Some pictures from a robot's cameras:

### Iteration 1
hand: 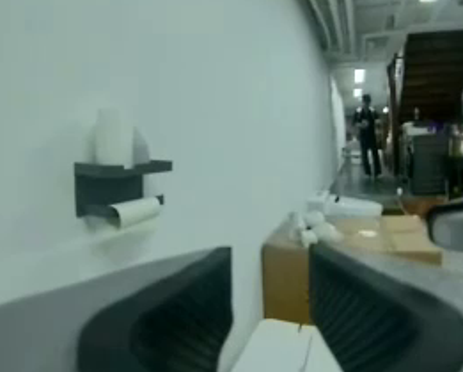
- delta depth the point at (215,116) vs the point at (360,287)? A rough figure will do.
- 81 centimeters.

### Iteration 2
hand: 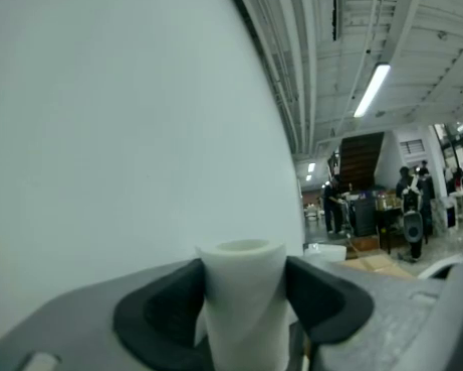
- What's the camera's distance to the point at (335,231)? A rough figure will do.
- 320 centimeters.
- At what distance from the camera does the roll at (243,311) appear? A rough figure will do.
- 9 centimeters.
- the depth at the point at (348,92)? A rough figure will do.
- 178 centimeters.
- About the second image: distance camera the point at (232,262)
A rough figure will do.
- 9 centimeters.
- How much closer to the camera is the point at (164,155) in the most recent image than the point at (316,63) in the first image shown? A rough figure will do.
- 271 centimeters.
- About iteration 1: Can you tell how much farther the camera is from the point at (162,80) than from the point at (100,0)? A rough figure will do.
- 21 centimeters.
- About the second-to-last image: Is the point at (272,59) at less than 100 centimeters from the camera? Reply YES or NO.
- NO.
